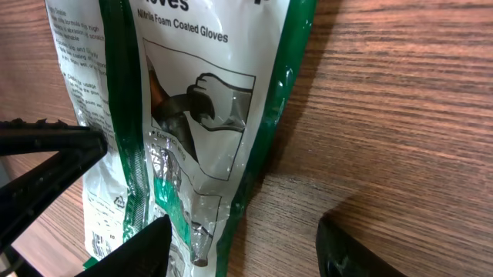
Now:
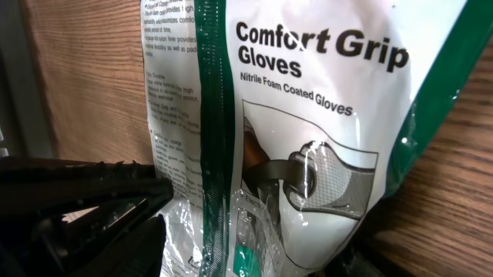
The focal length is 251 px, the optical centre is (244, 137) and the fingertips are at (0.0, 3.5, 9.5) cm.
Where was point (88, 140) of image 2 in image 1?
[28, 110]
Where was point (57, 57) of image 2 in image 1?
out of view
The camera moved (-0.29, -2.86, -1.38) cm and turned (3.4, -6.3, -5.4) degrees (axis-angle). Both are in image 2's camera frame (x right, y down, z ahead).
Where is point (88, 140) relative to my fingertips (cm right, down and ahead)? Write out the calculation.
In image 1: (28, 110)
Lens distortion: small
Corrected for the turn = (28, 110) rotated by (-3.4, 6.3, 5.4) degrees = (76, 109)
Shift in y = 109 - 140 = -31 px
Pixels from centre = 109 - 137 = -28 px
Depth = (focal length × move down - pixels from centre × move ahead) / shift = (251 × (-2.86) - (-28) × (-1.38)) / (-31) = (-717.86 - 38.64) / (-31) = -756.5 / (-31) = 24.4 cm
Right of the camera = (x - centre x) × depth / focal length = (88 - 244) × 24.4 / 251 = -15.2 cm
Down from the camera = (y - centre y) × depth / focal length = (140 - 137) × 24.4 / 251 = 0.3 cm
From the fingertips = (right, down, depth) - fingertips = (-15.2, 0.3, 24.4) - (0.0, 3.5, 9.5) = (-15.2, -3.2, 14.9) cm
Between the fingers? no
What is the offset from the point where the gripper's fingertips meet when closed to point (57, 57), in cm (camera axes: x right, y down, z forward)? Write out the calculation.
In image 1: out of view, so can't triangulate
Estimated depth ≈ 24.3 cm
Right of the camera ≈ -18.4 cm
Down from the camera ≈ -7.9 cm
From the fingertips = (right, down, depth) - fingertips = (-18.4, -7.9, 24.3) - (0.0, 3.5, 9.5) = (-18.4, -11.4, 14.8) cm
Between the fingers? no
